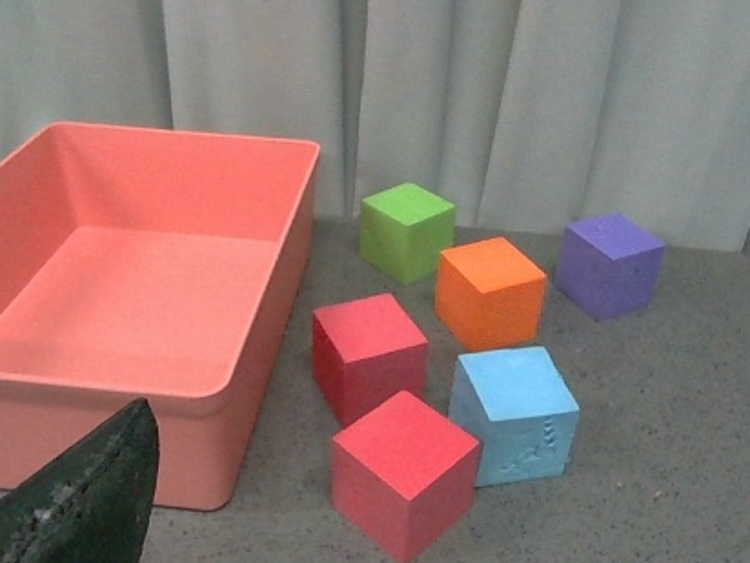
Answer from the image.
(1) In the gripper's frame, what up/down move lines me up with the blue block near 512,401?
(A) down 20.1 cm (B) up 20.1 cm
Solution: A
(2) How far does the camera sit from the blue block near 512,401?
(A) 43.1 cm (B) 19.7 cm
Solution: A
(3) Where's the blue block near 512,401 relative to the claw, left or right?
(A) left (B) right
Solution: B
